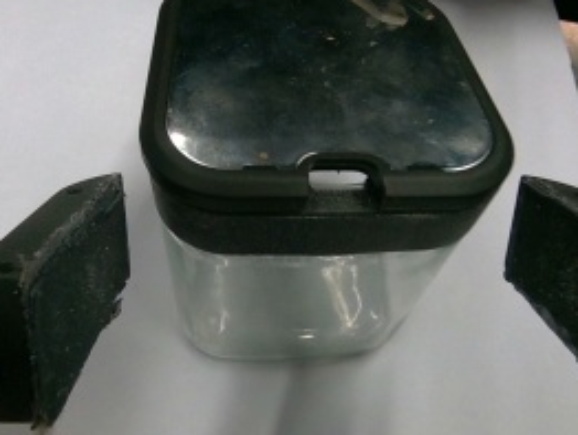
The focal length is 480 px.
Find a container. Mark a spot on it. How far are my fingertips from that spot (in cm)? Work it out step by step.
Where the fingertips would meet: pixel (317, 201), depth ≈ 11.4 cm
Container: pixel (325, 142), depth ≈ 9.2 cm
Ahead = object depth - fingertip depth = 9.2 - 11.4 = -2.2 cm
Right of the fingertips ≈ 0.0 cm
Down from the fingertips ≈ -1.3 cm
Total distance = sqrt(ahead^2 + right^2 + down^2) = sqrt((-2.2)^2 + 0.0^2 + (-1.3)^2) = 2.6 cm
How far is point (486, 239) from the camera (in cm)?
18.7
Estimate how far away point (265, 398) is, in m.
0.143
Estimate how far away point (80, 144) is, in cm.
20.4
